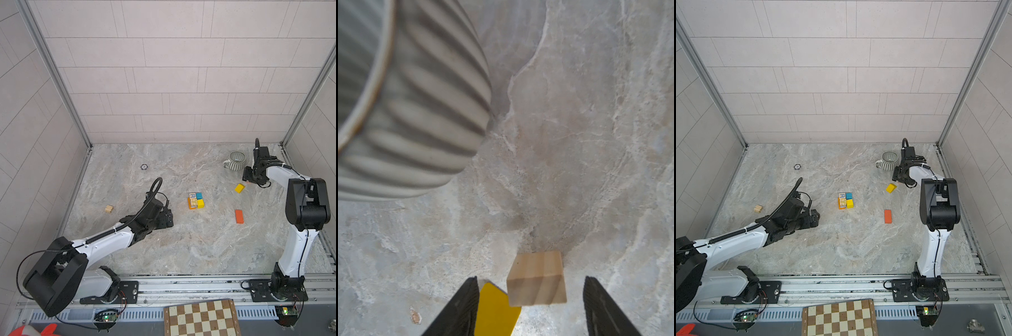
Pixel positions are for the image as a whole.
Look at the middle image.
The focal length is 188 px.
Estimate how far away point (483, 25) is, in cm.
12.5
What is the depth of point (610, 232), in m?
0.120
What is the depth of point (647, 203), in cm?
11.7
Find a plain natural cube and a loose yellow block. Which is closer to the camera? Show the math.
Plain natural cube: at (536, 279), depth ≈ 9.6 cm
Loose yellow block: at (496, 311), depth ≈ 12.1 cm
Compare the depths: 9.6 < 12.1
Closer to the camera: plain natural cube
